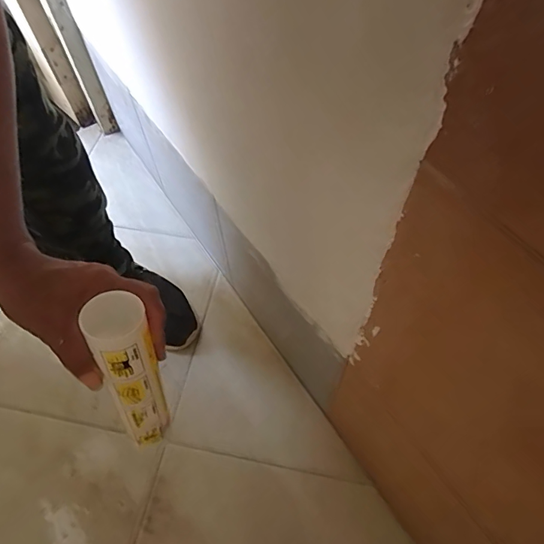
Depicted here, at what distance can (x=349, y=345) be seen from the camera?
0.46 m

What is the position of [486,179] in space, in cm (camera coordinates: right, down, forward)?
(9.7, -4.2, 19.2)

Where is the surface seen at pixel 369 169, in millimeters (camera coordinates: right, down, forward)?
(62, -65, 270)

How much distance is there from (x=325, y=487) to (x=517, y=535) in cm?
39.5

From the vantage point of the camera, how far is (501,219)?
0.650ft

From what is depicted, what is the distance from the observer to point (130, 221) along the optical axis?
3.501ft

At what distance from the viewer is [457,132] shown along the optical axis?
19.3cm

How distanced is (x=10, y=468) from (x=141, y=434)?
0.48 m

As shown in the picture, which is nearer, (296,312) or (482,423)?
(482,423)

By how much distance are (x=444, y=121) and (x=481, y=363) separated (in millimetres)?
153

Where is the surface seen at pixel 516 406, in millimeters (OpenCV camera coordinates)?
(147, 81, 256)

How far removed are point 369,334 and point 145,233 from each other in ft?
2.40

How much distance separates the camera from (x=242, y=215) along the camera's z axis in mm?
575

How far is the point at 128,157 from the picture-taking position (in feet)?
3.75

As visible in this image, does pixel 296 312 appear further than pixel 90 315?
Yes

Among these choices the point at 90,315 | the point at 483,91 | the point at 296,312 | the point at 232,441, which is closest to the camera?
the point at 483,91

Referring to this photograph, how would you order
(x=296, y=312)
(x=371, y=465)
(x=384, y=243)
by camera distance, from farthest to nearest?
1. (x=371, y=465)
2. (x=296, y=312)
3. (x=384, y=243)

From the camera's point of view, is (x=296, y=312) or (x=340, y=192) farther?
(x=296, y=312)

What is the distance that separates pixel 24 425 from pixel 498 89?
0.88 m

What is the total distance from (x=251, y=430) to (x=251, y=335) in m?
0.18

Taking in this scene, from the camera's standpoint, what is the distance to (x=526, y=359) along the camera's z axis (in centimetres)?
23.1

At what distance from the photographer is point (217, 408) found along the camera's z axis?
78.1 cm

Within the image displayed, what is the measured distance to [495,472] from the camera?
1.064 ft
